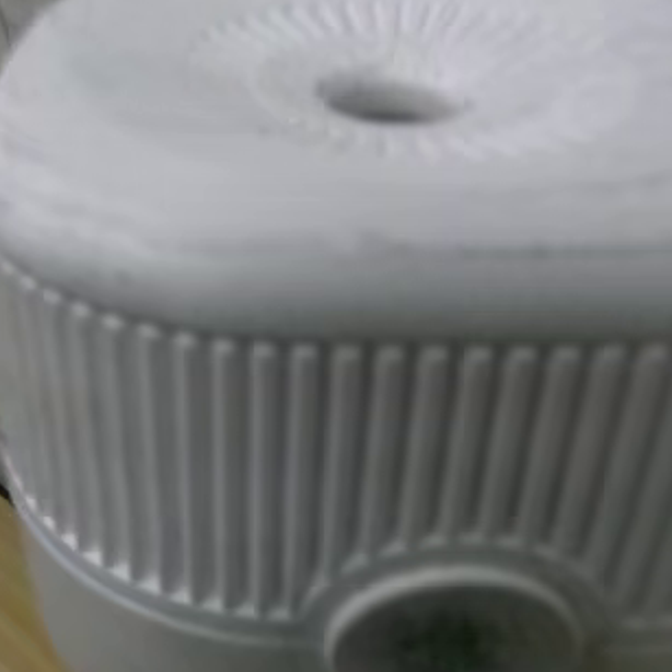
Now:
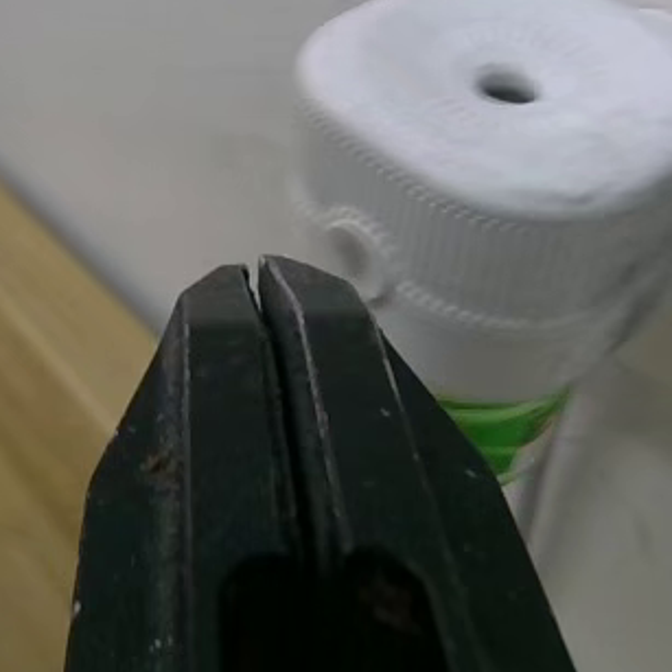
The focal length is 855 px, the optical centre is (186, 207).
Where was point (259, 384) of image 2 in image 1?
on the gripper
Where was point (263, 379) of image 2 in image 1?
on the gripper
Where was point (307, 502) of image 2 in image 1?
on the gripper
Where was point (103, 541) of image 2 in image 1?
on the gripper
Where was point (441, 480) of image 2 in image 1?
on the gripper
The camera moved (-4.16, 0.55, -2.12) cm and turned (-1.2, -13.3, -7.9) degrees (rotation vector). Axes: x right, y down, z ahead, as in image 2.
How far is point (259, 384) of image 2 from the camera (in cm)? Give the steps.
Same point in image 1: it moves with the camera, so can't triangulate
Depth ≈ 7.1 cm
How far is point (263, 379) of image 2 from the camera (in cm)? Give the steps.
Same point in image 1: it moves with the camera, so can't triangulate
Depth ≈ 7.2 cm
